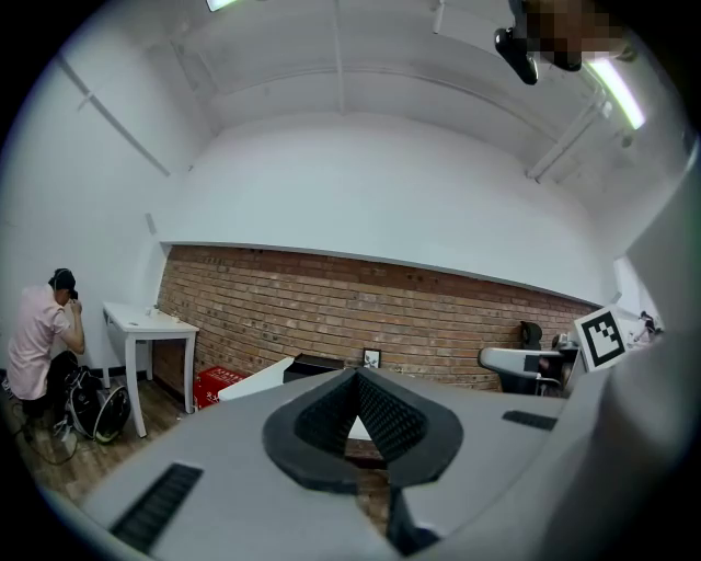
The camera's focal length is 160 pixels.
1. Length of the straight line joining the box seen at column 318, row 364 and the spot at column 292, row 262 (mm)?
The vector from the box seen at column 318, row 364 to the spot at column 292, row 262 has a length of 692 millimeters.
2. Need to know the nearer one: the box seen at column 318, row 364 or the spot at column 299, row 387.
In this photo, of the box seen at column 318, row 364 and the spot at column 299, row 387, the one closer to the camera is the spot at column 299, row 387.
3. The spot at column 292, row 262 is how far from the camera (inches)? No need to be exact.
Seen from the camera, the spot at column 292, row 262 lies at a depth of 43 inches.
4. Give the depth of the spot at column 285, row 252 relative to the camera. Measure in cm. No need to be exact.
Measured from the camera, the spot at column 285, row 252 is 112 centimeters away.
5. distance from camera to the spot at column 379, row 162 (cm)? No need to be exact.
From the viewpoint of this photo, the spot at column 379, row 162 is 110 centimeters away.
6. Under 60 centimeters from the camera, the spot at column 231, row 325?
Nope
